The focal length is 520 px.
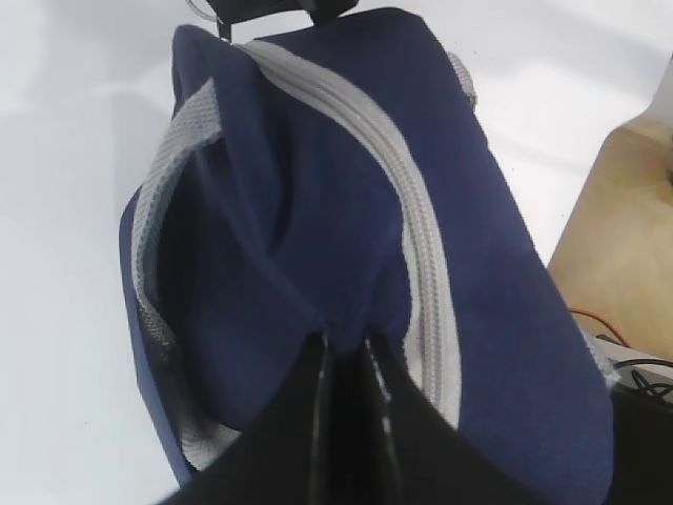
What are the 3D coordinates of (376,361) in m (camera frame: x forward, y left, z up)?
(0.100, -0.008, -0.024)

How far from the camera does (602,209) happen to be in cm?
128.4

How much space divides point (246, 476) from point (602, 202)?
1.40 meters

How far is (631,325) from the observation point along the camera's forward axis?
1226 millimetres

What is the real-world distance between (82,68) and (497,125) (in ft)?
1.10

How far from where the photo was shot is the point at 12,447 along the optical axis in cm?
34.3

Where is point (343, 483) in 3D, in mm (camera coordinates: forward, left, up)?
(96, -1, -45)

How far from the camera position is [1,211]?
1.221 ft

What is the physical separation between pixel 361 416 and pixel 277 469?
1.24 inches

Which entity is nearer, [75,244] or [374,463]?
[374,463]

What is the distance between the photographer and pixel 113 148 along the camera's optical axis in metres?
0.39

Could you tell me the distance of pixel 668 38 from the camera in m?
0.48

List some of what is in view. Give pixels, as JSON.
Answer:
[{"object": "zipper", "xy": [421, 230]}]

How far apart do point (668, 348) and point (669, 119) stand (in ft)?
1.84

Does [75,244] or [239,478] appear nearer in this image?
[239,478]

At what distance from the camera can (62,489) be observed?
34.2 cm

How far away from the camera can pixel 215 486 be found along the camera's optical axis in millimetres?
63

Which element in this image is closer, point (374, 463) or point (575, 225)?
point (374, 463)
